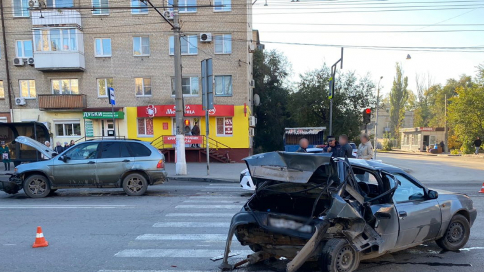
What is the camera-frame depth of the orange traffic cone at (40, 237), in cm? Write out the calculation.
Edges: (39, 226), (39, 247)
True span parallel to the image plane: about 36.5 cm
Span in pixels = 247 - 226 = 21 px
Focal length: about 370 px
Distance from the camera = focal length * true span / span in pixels = 370 * 36.5 / 21 = 643.1 cm
